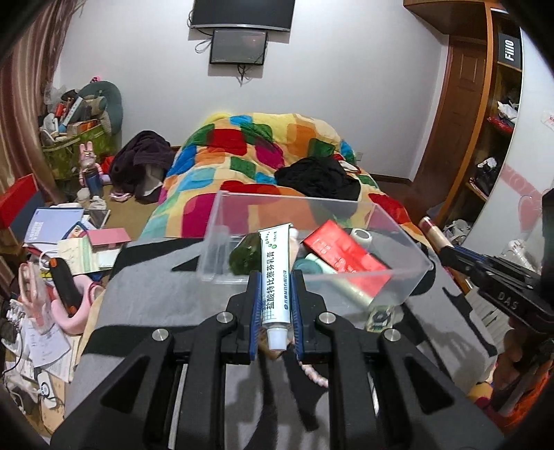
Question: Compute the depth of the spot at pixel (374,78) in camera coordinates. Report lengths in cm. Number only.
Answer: 145.2

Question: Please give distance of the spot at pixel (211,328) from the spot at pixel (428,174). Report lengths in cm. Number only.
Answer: 258.2

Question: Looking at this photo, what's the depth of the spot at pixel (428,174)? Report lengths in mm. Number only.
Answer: 1900

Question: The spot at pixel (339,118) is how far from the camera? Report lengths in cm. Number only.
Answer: 169.9

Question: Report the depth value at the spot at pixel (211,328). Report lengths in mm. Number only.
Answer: 71

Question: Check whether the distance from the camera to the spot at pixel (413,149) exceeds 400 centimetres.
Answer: nope

